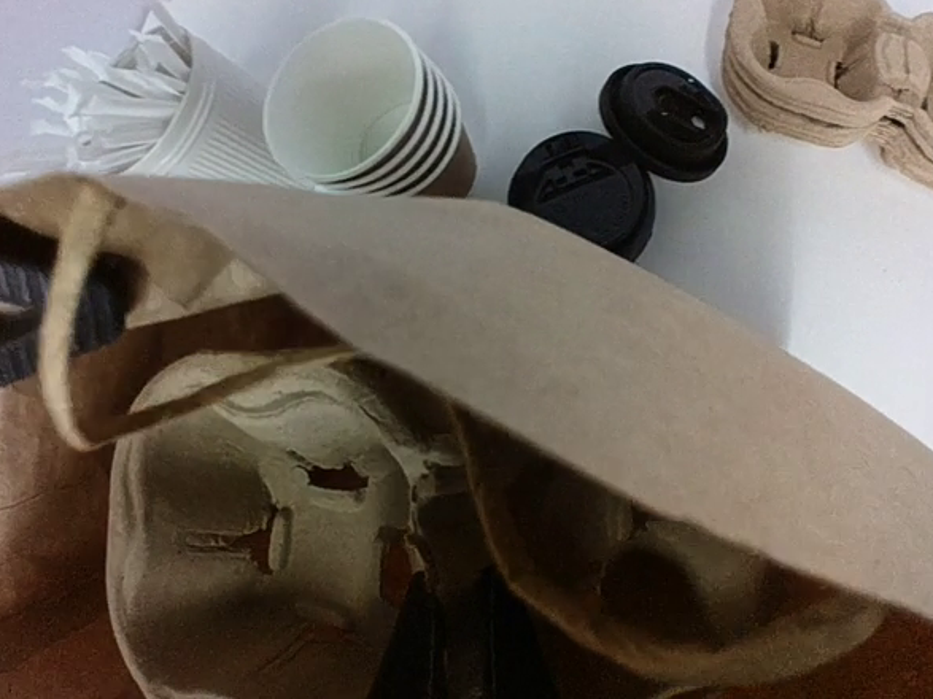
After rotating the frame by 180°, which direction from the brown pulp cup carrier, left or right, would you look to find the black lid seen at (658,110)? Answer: right
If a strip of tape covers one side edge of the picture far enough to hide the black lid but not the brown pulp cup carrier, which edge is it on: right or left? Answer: left
